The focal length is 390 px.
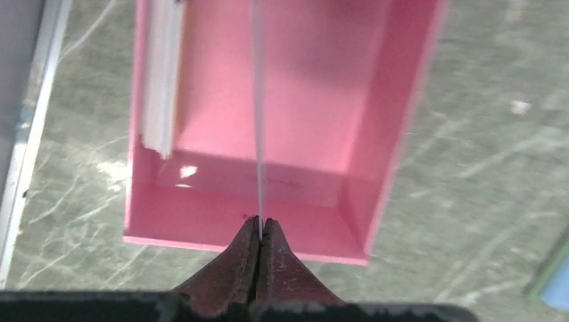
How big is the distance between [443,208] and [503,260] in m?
0.091

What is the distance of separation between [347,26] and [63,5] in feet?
0.602

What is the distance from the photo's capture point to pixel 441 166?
31.2 cm

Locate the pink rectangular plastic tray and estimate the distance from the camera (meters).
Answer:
(403, 116), 0.227 meters

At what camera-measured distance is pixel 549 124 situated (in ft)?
1.026

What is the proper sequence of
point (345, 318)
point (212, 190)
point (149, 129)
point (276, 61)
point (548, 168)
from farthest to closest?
1. point (548, 168)
2. point (212, 190)
3. point (276, 61)
4. point (149, 129)
5. point (345, 318)

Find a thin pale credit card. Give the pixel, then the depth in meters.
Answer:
[259,98], 0.272 meters

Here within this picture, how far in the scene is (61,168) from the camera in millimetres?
273

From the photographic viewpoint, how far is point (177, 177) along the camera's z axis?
282mm

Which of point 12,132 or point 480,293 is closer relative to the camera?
point 12,132

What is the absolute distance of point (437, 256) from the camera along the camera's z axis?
0.341 metres

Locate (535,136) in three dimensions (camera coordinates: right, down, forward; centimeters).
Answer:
(20.4, -2.0, 31.4)

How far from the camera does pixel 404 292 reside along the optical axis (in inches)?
13.75

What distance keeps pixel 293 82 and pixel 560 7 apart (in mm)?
201

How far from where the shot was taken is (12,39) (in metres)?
0.247

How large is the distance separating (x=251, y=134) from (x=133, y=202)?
0.096 m

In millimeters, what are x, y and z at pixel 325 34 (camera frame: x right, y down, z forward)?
(27, -85, 265)

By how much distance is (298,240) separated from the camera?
257mm

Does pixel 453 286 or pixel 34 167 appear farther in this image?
pixel 453 286
